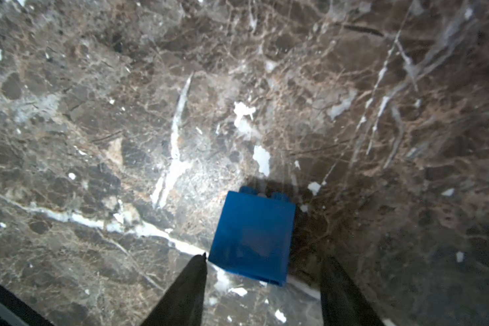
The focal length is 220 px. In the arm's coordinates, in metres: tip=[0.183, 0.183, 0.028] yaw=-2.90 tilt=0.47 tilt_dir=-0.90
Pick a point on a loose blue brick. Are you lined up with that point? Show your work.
Loose blue brick: pixel (252, 238)
Where the gripper would land: (262, 264)
Error right in the picture ≈ -0.003 m
Error up in the picture ≈ 0.011 m
Picture right, in the arm's axes = (cos(yaw), sin(yaw)) = (cos(-2.90), sin(-2.90)) = (-0.971, -0.239)
Picture up, in the arm's axes = (-sin(yaw), cos(yaw)) = (0.239, -0.971)
Move = error right × picture right + error up × picture up = -0.003 × (-0.971, -0.239) + 0.011 × (0.239, -0.971) = (0.006, -0.010) m
Goal = tip + move = (0.183, 0.183) + (0.006, -0.010) = (0.189, 0.173) m
Length of the move = √(0.006² + (-0.010)²) = 0.012 m
Lined up (within 0.02 m)? 0.012 < 0.02, so yes
